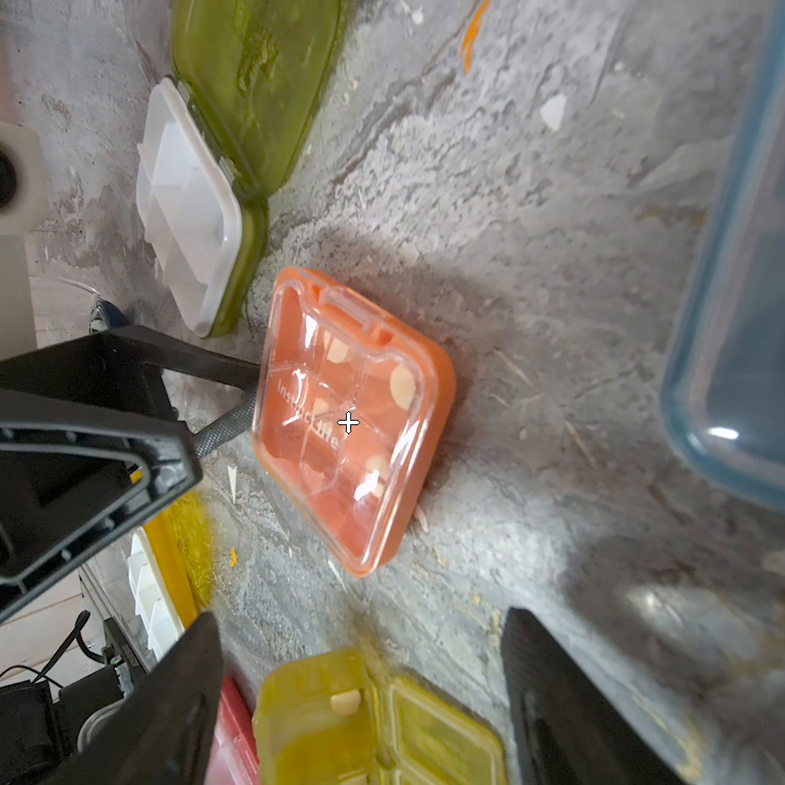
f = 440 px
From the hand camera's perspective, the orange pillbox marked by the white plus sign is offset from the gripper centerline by 2 centimetres up.
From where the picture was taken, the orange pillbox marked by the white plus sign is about 13 centimetres away.
